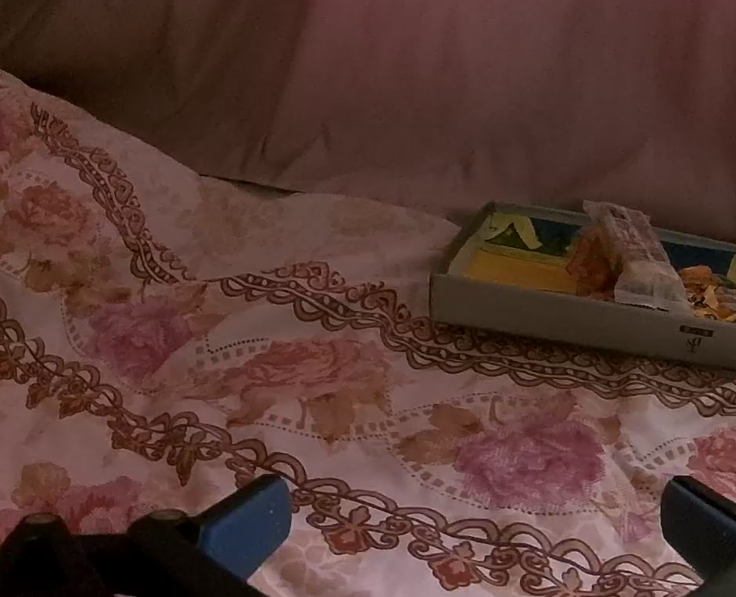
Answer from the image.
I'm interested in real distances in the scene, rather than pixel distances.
How far is the spot at pixel (304, 173) to the spot at pixel (690, 373)?
About 56.1 cm.

How far away does the spot at pixel (266, 369) sit from the point where this was shot?
About 36.6 cm.

What's the distance to the spot at pixel (420, 356) from the camera position?
About 38.5 cm.

